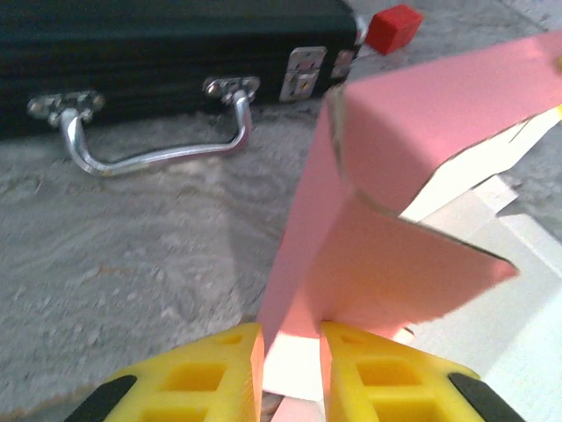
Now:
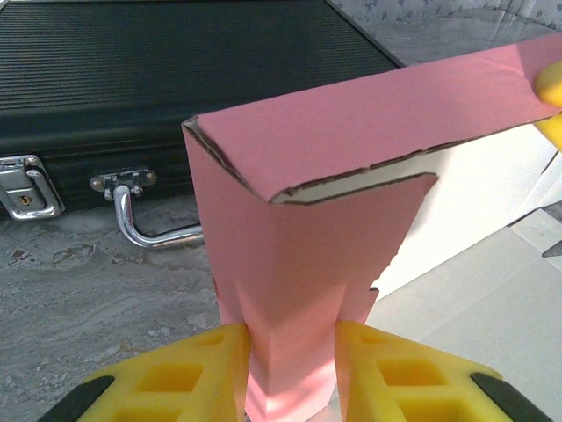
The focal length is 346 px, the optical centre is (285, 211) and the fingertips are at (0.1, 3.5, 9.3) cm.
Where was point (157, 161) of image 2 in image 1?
[106, 84]
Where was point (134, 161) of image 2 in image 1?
[82, 83]
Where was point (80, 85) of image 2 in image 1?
out of view
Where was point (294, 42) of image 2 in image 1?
out of view
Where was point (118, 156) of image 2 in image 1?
[61, 77]
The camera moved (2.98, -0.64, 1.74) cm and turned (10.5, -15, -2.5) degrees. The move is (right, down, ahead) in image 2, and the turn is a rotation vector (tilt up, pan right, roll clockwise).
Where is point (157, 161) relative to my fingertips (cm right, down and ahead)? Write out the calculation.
In image 1: (106, 84)
Lens distortion: small
With the camera's turn undone = (106, 84) rotated by (-10.5, 15, 2.5) degrees = (218, 155)
Parallax in x = 218 - 157 = 61 px
Pixels from centre = 218 - 285 = -67 px
Depth = (focal length * move right - pixels from centre * move ahead) / parallax = (346 * 2.98 - (-67) * 1.74) / 61 = (1031.08 - (-116.58)) / 61 = 1147.66 / 61 = 18.8 cm
Right of the camera = (x - centre x) * depth / focal length = (157 - 285) * 18.8 / 346 = -7.0 cm
Down from the camera = (y - centre y) * depth / focal length = (161 - 211) * 18.8 / 346 = -2.7 cm
From the fingertips = (right, down, depth) - fingertips = (-7.0, -2.7, 18.8) - (0.1, 3.5, 9.3) = (-7.1, -6.2, 9.5) cm
Between the fingers? no
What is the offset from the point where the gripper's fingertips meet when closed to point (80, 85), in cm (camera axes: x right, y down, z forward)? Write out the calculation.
In image 1: out of view, so can't triangulate
Depth by eye ~ 19.5 cm
Right of the camera ~ -11.7 cm
Down from the camera ~ -7.2 cm
From the fingertips = (right, down, depth) - fingertips = (-11.7, -7.2, 19.5) - (0.1, 3.5, 9.3) = (-11.8, -10.7, 10.2) cm
Between the fingers? no
